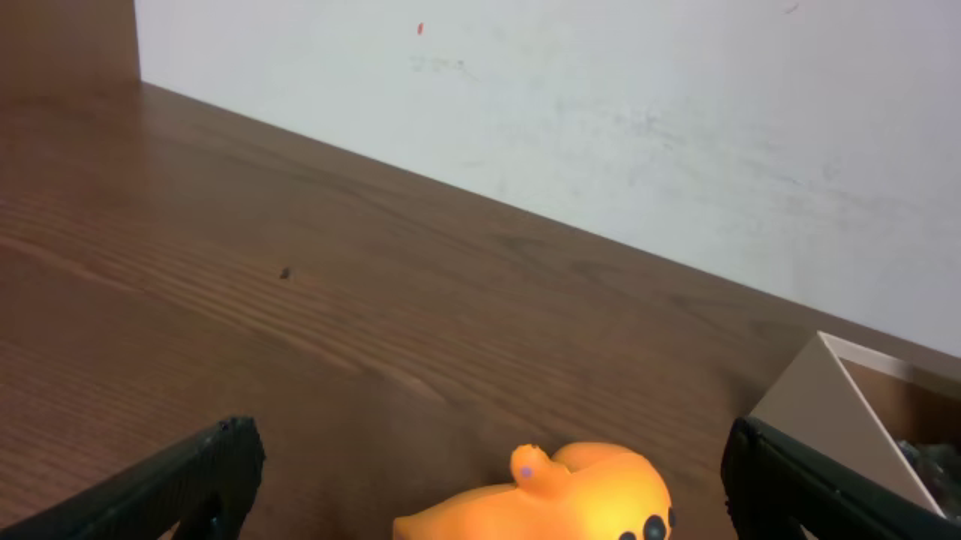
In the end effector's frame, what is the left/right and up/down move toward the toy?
Relative to where the gripper currently aims, the toy lies 46mm right and 108mm down.
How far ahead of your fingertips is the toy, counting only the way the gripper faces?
Along the tool axis, the toy sits beyond the tool tip by 75mm.
